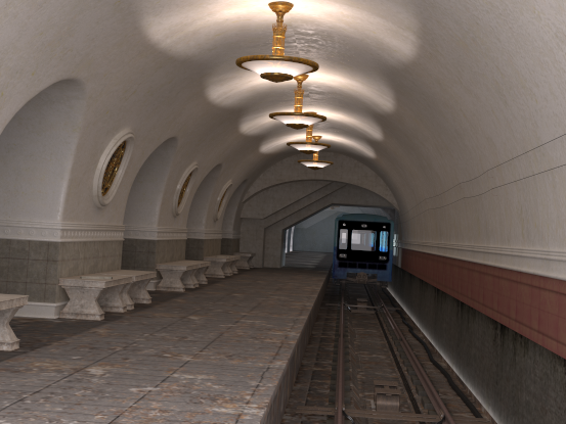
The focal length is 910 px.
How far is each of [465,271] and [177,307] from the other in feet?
15.1

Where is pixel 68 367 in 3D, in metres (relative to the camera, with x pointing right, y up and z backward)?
(-1.83, -1.32, -7.83)

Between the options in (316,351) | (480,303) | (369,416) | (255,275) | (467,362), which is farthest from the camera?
(255,275)

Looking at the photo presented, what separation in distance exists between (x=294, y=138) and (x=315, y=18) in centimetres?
1401

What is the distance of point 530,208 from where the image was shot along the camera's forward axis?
9.40m

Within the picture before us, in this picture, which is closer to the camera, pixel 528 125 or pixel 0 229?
pixel 528 125

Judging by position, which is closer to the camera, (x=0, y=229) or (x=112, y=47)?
(x=112, y=47)

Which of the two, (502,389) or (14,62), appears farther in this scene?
(502,389)

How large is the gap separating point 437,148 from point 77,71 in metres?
6.96

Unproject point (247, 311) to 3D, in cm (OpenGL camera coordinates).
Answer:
(-56, -154, -1426)

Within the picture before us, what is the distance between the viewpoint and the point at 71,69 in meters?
9.87

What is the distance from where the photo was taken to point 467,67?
377 inches

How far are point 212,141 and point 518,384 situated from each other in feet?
33.9

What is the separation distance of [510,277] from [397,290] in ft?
75.8

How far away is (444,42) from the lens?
9.53 meters

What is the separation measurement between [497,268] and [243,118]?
8776 mm

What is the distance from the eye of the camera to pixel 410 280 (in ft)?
89.8

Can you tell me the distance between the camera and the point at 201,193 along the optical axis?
2351cm

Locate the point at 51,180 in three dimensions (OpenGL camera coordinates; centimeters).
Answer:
(-297, 41, -1166)

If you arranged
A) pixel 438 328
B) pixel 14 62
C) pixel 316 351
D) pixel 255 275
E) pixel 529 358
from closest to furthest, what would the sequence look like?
pixel 14 62, pixel 529 358, pixel 316 351, pixel 438 328, pixel 255 275

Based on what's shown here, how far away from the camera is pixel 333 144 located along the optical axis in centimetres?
2724

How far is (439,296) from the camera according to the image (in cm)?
1918

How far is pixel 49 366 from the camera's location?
25.7 ft
